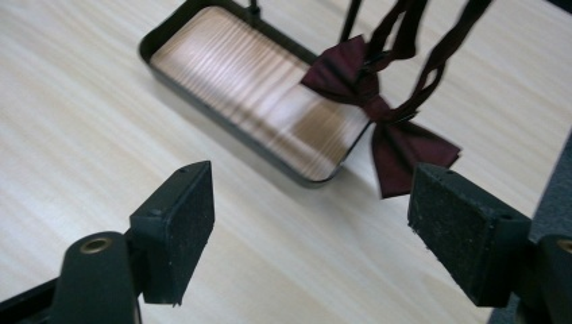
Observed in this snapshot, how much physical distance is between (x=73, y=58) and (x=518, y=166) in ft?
1.400

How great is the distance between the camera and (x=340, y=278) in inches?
9.06

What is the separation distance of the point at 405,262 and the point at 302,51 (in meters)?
0.202

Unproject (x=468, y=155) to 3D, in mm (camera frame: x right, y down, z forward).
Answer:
(168, -5, 268)

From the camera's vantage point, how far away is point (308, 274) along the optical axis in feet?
0.753

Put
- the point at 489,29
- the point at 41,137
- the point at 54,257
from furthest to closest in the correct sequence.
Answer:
1. the point at 489,29
2. the point at 41,137
3. the point at 54,257

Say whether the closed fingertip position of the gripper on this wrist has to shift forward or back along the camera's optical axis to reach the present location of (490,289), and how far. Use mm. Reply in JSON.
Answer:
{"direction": "back", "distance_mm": 44}

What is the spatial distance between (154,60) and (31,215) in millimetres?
162

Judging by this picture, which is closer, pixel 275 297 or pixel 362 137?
pixel 275 297

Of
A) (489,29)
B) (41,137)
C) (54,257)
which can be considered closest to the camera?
(54,257)

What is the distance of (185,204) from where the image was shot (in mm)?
75

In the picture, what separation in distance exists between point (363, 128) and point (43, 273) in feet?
0.899

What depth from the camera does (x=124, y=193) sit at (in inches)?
9.42

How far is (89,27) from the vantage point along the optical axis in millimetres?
285

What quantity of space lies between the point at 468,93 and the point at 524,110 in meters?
0.056

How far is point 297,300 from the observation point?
22.3 centimetres

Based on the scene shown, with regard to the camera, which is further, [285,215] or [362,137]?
[362,137]

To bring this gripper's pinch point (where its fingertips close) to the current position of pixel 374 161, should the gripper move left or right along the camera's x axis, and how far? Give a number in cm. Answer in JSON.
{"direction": "right", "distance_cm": 5.0}

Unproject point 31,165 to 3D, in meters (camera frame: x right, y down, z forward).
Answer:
(-0.211, 0.003, 0.242)

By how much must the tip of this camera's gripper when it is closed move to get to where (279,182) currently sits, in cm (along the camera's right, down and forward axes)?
(-1.4, 1.1, 13.7)

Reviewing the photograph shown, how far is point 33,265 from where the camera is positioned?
0.719 feet

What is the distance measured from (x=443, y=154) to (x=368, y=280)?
0.115 metres

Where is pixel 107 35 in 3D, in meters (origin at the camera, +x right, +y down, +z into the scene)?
(-0.174, -0.123, 0.284)

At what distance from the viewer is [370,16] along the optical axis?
0.309m

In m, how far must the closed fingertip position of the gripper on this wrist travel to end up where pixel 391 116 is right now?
0.103

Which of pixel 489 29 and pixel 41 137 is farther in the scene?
pixel 489 29

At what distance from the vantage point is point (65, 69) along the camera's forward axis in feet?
0.886
